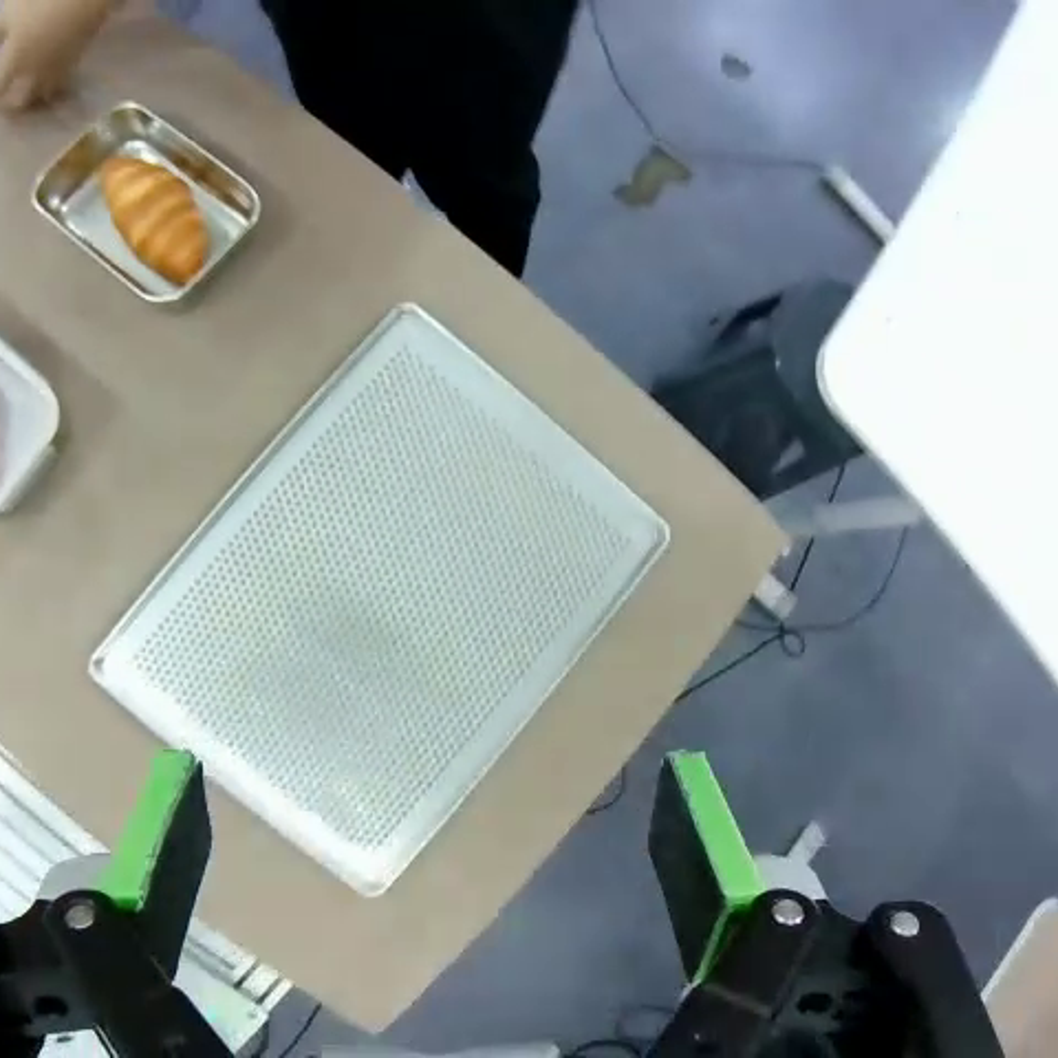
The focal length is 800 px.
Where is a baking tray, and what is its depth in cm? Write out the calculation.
Location: (384, 598)
Opposite edges: (227, 788), (542, 413)
Size in pixels = √((542 - 227)² + (788 - 413)²) = 490 px
Physical size ≈ 40.8 cm
Depth = focal length · physical size / size in pixels = 800 · 40.8 / 490 = 66.6 cm
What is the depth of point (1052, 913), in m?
0.841
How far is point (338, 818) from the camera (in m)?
0.632
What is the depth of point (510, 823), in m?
0.650
